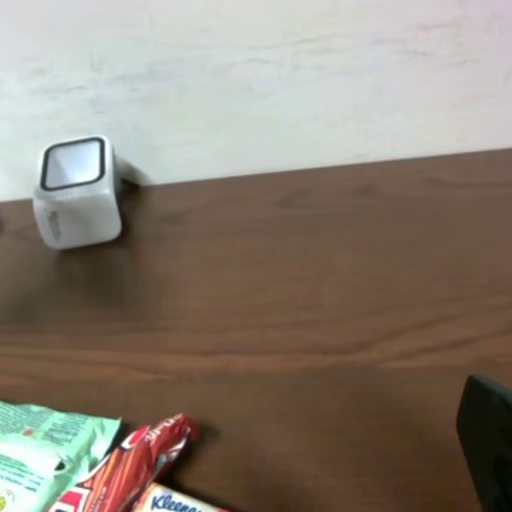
the teal packet distance (gripper tips) - 8.0 in
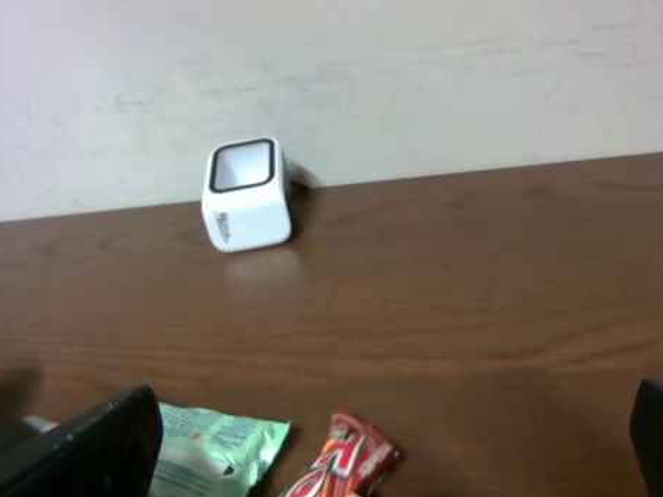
the packet at pixel (217, 453) distance (gripper tips) - 8.0 in
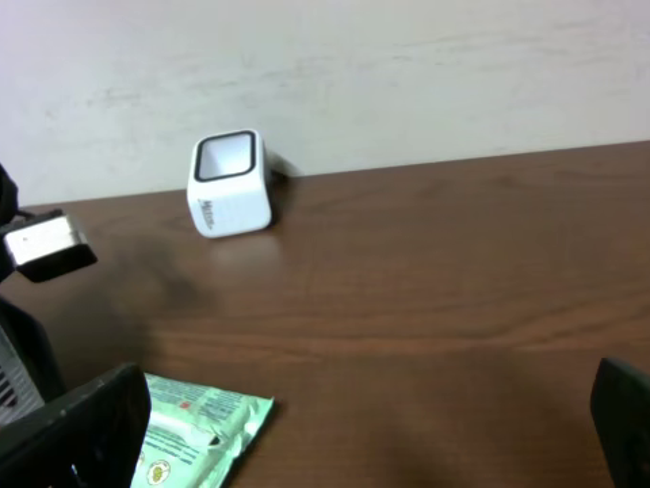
the pale green packet distance (gripper tips) - 7.9 in
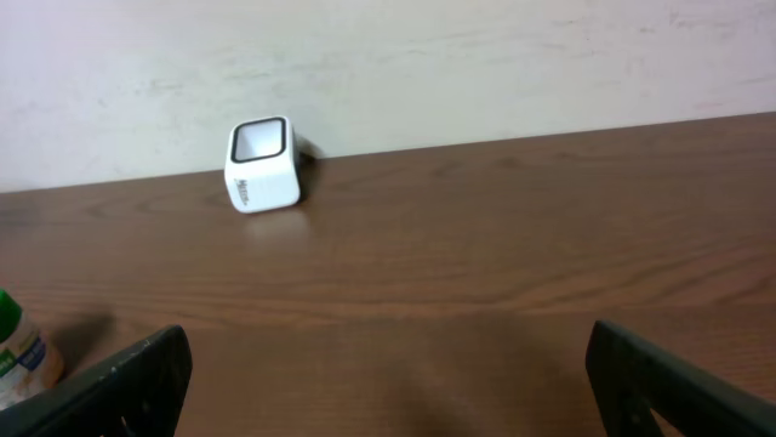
the bottle distance (gripper tips) - 14.1 in
